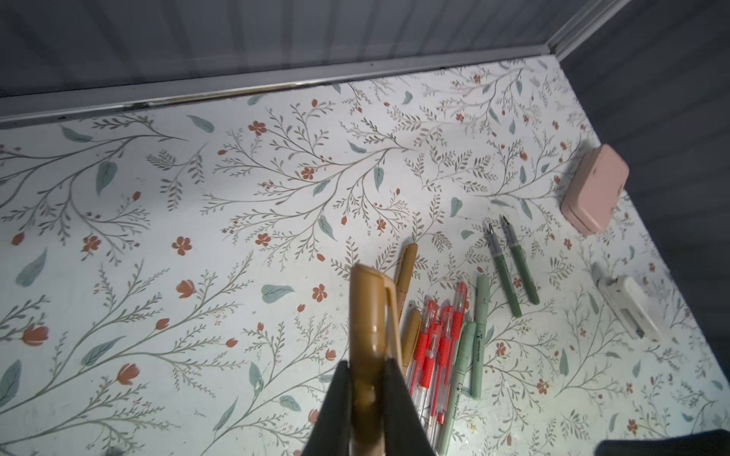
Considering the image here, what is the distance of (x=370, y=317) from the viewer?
0.283 feet

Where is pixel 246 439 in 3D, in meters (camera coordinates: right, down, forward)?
(-0.106, 0.177, 0.228)

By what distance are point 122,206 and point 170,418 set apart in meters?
0.185

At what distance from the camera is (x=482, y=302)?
1.058 feet

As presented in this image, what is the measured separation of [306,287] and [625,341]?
0.488m

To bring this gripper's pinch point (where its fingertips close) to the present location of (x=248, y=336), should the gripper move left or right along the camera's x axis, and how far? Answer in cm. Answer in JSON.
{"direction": "left", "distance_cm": 11.3}

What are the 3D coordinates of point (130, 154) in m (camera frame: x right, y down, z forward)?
(-0.233, -0.068, 0.254)

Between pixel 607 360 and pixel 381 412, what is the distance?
47.0cm

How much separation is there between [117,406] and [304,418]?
0.153 meters

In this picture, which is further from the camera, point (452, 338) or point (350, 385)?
point (452, 338)

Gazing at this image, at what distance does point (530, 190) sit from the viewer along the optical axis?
16.10 inches

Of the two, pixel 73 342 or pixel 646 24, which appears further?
pixel 646 24

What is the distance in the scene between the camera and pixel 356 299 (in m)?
0.089

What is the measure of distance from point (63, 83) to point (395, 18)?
0.385 metres

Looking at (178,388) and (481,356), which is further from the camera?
(481,356)

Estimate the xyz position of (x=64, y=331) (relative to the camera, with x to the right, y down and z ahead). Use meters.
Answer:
(-0.247, 0.080, 0.210)

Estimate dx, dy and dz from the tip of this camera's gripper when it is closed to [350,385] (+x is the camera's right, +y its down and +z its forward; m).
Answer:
(-0.005, -0.003, -0.013)

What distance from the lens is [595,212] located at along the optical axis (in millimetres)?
397

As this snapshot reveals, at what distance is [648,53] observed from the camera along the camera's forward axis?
45.4cm

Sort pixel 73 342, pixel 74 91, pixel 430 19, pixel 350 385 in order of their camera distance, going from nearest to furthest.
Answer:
1. pixel 350 385
2. pixel 73 342
3. pixel 74 91
4. pixel 430 19

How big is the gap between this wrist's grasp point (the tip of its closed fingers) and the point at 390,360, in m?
0.011

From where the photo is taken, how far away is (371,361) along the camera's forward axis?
8.5 cm

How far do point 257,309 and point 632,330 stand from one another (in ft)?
1.771

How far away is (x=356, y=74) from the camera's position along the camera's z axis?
0.369m

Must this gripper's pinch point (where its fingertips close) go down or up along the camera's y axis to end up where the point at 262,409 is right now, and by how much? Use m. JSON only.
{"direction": "down", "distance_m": 0.107}

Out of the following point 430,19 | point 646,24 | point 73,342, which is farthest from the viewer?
point 646,24

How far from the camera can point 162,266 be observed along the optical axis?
0.790ft
